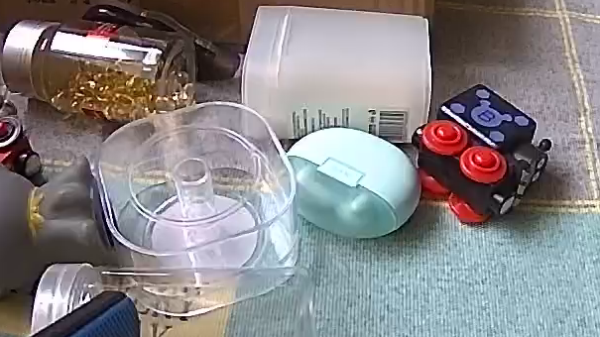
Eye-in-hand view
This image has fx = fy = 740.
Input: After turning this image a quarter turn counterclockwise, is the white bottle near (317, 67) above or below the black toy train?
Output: below
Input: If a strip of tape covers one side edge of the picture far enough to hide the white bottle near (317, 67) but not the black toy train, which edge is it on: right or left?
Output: left
